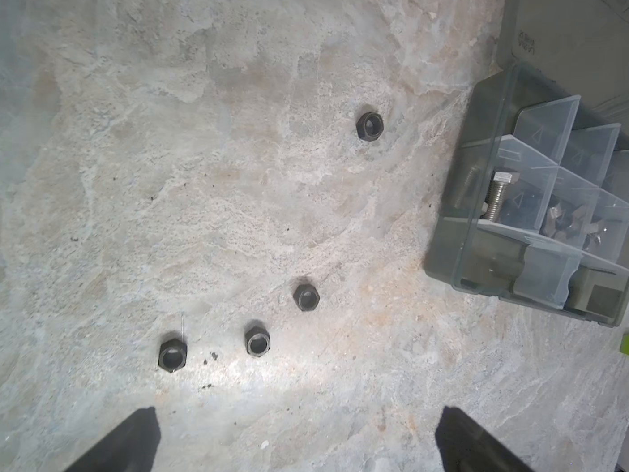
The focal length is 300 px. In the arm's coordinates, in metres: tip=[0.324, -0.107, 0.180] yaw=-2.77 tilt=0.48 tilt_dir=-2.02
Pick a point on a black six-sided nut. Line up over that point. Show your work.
Black six-sided nut: at (305, 296)
Going straight down, the gripper lands at: (222, 286)
Error right in the picture: about 0.074 m
Error up in the picture: about -0.015 m
Picture right, in the arm's axes = (cos(yaw), sin(yaw)) = (cos(-2.77), sin(-2.77)) = (-0.932, -0.363)
Picture up, in the arm's axes = (-sin(yaw), cos(yaw)) = (0.363, -0.932)
Move = error right * picture right + error up * picture up = 0.074 * (-0.932, -0.363) + (-0.015) * (0.363, -0.932) = (-0.074, -0.013) m
Goal = tip + move = (0.324, -0.107) + (-0.074, -0.013) = (0.250, -0.120) m
Distance to move = sqrt((-0.074)^2 + (-0.013)^2) = 0.075 m
Lined up before moving (within 0.02 m)? 0.075 >= 0.02, so no
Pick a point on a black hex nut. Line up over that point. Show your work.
Black hex nut: at (174, 348)
Going straight down, the gripper lands at: (222, 286)
Error right in the picture: about -0.039 m
Error up in the picture: about -0.040 m
Picture right, in the arm's axes = (cos(yaw), sin(yaw)) = (cos(-2.77), sin(-2.77)) = (-0.932, -0.363)
Picture up, in the arm's axes = (-sin(yaw), cos(yaw)) = (0.363, -0.932)
Move = error right * picture right + error up * picture up = -0.039 * (-0.932, -0.363) + (-0.040) * (0.363, -0.932) = (0.022, 0.051) m
Goal = tip + move = (0.324, -0.107) + (0.022, 0.051) = (0.346, -0.056) m
Distance to move = sqrt(0.022^2 + 0.051^2) = 0.056 m
Lined up before moving (within 0.02 m)? 0.056 >= 0.02, so no
